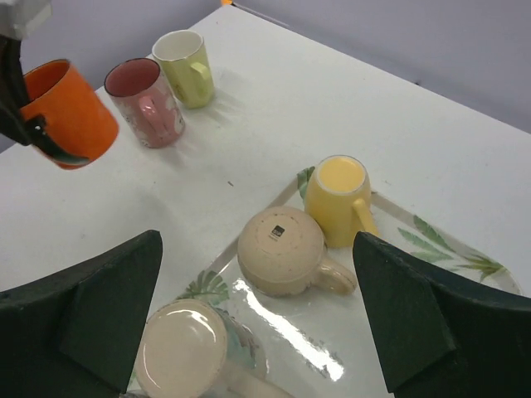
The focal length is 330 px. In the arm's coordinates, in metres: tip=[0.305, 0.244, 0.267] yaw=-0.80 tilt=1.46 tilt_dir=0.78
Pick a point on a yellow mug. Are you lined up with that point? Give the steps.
Yellow mug: at (338, 191)
Spot straight below the gripper: (289, 342)
Error right in the image: about 0.062 m
Error up in the image: about 0.130 m
Image right, in the arm's axes = (cos(yaw), sin(yaw)) = (cos(-0.80), sin(-0.80)) = (0.697, -0.717)
Image up, in the arm's axes = (-sin(yaw), cos(yaw)) = (0.717, 0.697)
Move = error right * image right + error up * image up = 0.062 * (0.697, -0.717) + 0.130 * (0.717, 0.697) = (0.136, 0.046) m
New position = tip + move = (0.305, 0.244) + (0.136, 0.046) = (0.441, 0.290) m
Length of the move = sqrt(0.136^2 + 0.046^2) = 0.144 m
Lined up (within 0.02 m)? 0.144 >= 0.02, so no
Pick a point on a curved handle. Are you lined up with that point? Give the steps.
Curved handle: at (334, 278)
Spot straight below the gripper: (289, 342)
Error right in the image: about 0.052 m
Error up in the image: about 0.051 m
Image right, in the arm's axes = (cos(yaw), sin(yaw)) = (cos(-0.80), sin(-0.80)) = (0.697, -0.717)
Image up, in the arm's axes = (-sin(yaw), cos(yaw)) = (0.717, 0.697)
Move = error right * image right + error up * image up = 0.052 * (0.697, -0.717) + 0.051 * (0.717, 0.697) = (0.073, -0.002) m
New position = tip + move = (0.305, 0.244) + (0.073, -0.002) = (0.378, 0.242) m
Length of the move = sqrt(0.073^2 + (-0.002)^2) = 0.073 m
Lined up (within 0.02 m)? 0.073 >= 0.02, so no
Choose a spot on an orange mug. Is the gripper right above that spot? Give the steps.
Orange mug: at (80, 124)
Spot straight below the gripper: (289, 342)
Error right in the image: about -0.190 m
Error up in the image: about 0.172 m
Image right, in the arm's axes = (cos(yaw), sin(yaw)) = (cos(-0.80), sin(-0.80)) = (0.697, -0.717)
Image up, in the arm's axes = (-sin(yaw), cos(yaw)) = (0.717, 0.697)
Move = error right * image right + error up * image up = -0.190 * (0.697, -0.717) + 0.172 * (0.717, 0.697) = (-0.009, 0.256) m
New position = tip + move = (0.305, 0.244) + (-0.009, 0.256) = (0.296, 0.500) m
Length of the move = sqrt((-0.009)^2 + 0.256^2) = 0.256 m
Lined up (within 0.02 m)? 0.256 >= 0.02, so no
